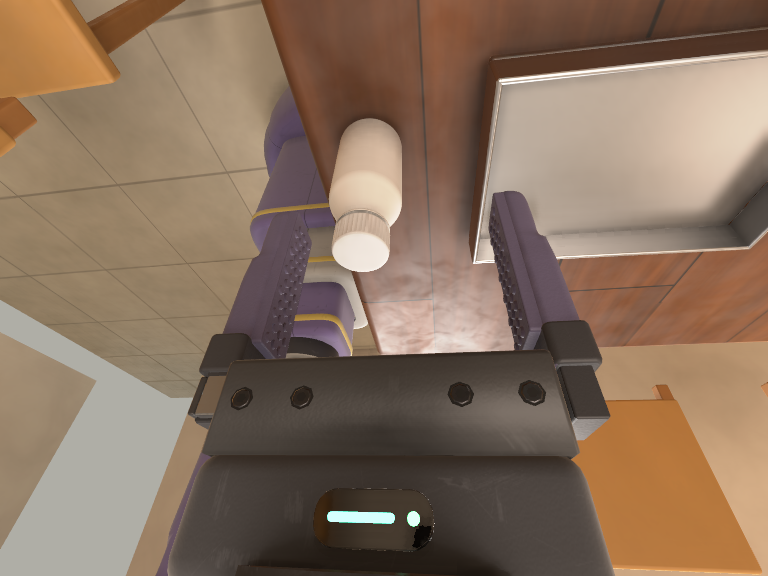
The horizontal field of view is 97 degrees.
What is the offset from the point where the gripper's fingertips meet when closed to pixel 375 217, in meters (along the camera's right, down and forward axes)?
(-0.009, -0.013, 0.058)

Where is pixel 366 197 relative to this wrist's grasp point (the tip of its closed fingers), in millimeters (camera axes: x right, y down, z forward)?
(-14, -25, 65)

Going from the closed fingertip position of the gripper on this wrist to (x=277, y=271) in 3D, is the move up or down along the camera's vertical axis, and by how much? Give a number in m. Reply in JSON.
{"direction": "down", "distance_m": 0.021}

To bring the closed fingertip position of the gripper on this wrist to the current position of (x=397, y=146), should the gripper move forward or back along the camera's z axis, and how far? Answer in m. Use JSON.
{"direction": "forward", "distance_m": 0.105}

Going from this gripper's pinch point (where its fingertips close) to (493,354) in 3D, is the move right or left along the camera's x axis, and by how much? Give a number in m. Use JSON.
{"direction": "right", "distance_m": 0.018}

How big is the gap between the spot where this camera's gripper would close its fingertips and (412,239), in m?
0.204

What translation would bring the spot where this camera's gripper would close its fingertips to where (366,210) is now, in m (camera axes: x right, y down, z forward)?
(-0.014, -0.017, 0.059)

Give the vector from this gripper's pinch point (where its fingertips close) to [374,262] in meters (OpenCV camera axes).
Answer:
(-0.009, 0.011, 0.065)

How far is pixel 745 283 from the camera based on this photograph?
1.198 feet

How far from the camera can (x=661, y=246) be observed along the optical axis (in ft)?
0.936

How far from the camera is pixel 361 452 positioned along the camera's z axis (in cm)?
6.1

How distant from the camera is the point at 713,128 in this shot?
229mm

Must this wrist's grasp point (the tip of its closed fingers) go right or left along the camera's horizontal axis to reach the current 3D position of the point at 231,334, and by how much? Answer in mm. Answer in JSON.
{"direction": "left", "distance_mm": 45}

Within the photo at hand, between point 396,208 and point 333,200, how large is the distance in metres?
0.038

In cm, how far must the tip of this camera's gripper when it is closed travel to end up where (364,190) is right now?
7.4

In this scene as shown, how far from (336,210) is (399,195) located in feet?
0.129

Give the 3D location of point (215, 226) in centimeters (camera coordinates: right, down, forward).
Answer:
(-67.3, -24.6, 136.3)

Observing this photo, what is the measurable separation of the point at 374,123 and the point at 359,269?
4.19 inches

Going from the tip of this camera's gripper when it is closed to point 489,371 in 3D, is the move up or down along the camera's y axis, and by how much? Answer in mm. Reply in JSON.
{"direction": "down", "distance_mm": 42}

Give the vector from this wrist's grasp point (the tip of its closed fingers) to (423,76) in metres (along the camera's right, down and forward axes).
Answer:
(0.021, -0.109, 0.089)
